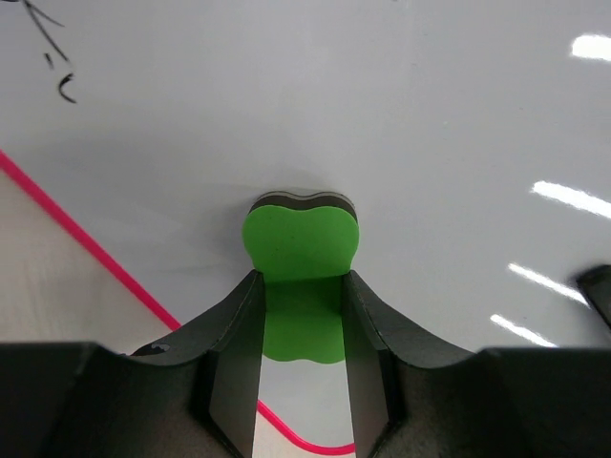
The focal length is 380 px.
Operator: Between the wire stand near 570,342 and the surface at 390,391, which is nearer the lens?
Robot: I can't spot any wire stand.
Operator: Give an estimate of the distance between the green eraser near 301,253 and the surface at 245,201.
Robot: 1.4 inches.
